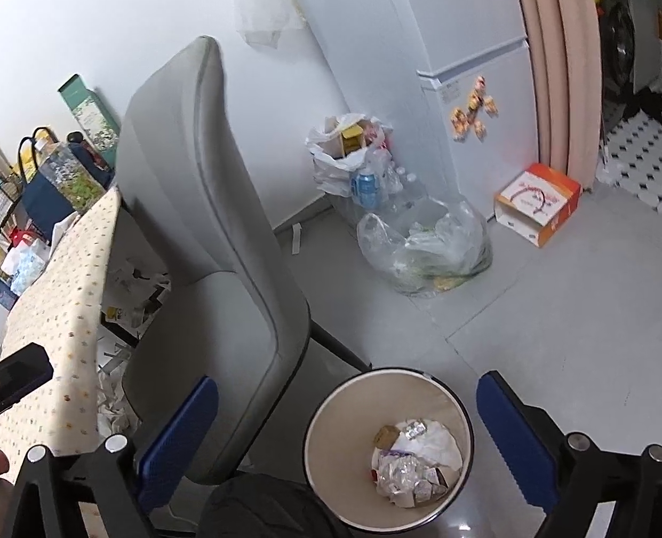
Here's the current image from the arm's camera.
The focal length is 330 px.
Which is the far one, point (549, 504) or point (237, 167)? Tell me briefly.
Point (237, 167) is further away.
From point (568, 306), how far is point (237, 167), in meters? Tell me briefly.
That's roughly 0.897 meters.
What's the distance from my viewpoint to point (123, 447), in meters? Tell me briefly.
That's 0.062 meters.
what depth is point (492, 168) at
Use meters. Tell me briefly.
Roughly 0.895 meters from the viewpoint.
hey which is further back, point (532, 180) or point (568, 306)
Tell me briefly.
That would be point (532, 180).
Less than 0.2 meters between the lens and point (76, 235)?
no
